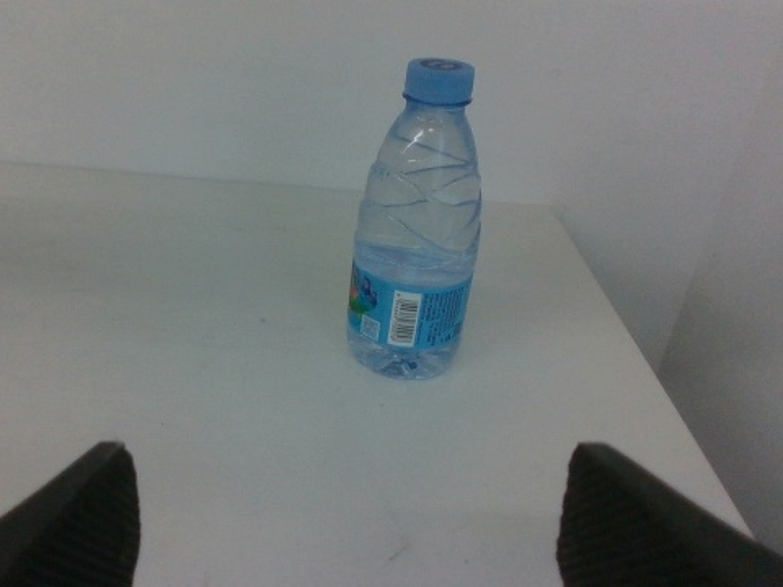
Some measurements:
**how far is the bottle seen at 416,243 away from the gripper tips
(in mm) Leave out the unit.**
265

**how far is the blue cap seen at 437,83 away from the gripper tips
(in mm) Leave out the unit.**
269

